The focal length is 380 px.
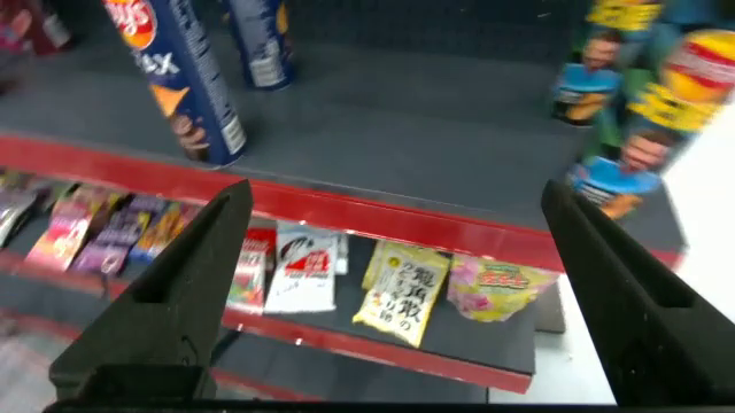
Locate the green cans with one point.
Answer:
[643, 126]

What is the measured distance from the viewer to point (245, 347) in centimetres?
109.6

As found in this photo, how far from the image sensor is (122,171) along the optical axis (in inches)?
16.37

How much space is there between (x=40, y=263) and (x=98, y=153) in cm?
61.4

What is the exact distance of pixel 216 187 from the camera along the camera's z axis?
0.392m

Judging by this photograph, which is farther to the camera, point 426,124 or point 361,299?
point 361,299

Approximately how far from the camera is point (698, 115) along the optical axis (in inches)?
9.35

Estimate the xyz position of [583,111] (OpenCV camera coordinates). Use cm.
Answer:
(23.3, -10.6, 41.2)

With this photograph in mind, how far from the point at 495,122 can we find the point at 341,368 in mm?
850

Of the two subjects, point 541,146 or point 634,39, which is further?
point 541,146

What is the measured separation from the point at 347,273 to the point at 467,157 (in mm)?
451

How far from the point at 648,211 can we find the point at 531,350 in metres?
0.435

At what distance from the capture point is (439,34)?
21.04 inches

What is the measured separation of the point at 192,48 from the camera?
298 mm

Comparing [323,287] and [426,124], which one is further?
[323,287]

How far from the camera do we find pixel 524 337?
0.713m

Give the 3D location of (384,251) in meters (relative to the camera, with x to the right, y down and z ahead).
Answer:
(0.031, 0.088, 0.788)

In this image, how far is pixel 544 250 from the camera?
1.120 feet
